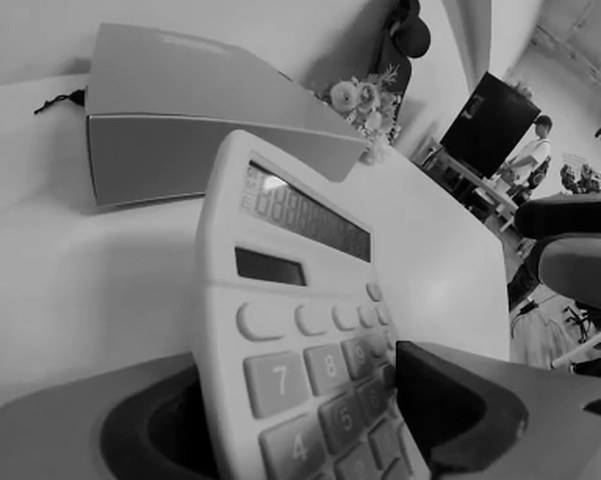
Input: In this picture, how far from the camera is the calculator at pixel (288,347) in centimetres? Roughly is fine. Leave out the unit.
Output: 6
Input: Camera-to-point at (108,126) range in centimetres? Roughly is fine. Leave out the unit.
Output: 9
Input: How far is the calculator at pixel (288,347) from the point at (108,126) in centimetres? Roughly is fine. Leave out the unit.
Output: 12
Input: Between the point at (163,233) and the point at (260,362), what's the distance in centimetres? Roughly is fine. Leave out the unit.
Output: 12
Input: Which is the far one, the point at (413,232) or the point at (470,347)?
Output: point at (413,232)
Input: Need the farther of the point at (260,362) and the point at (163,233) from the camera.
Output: point at (163,233)
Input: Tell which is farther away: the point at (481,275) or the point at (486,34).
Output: point at (486,34)
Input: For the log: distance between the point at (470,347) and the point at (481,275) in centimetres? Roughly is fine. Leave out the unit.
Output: 15
